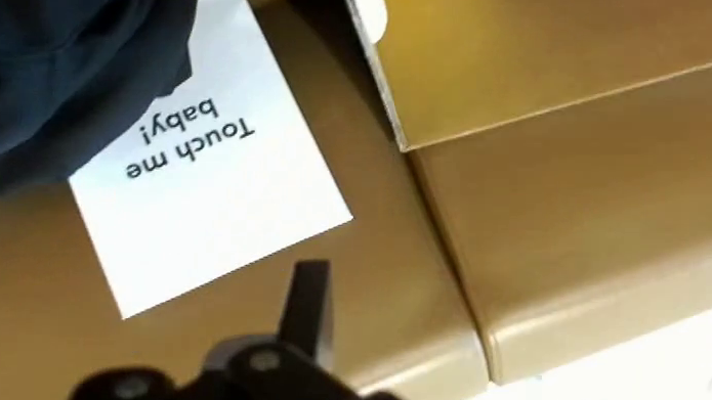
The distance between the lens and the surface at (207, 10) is 81 centimetres.
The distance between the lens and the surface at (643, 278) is 72 centimetres.
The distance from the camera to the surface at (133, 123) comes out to 72 centimetres.
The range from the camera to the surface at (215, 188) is 75 centimetres.
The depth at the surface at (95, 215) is 75 centimetres.
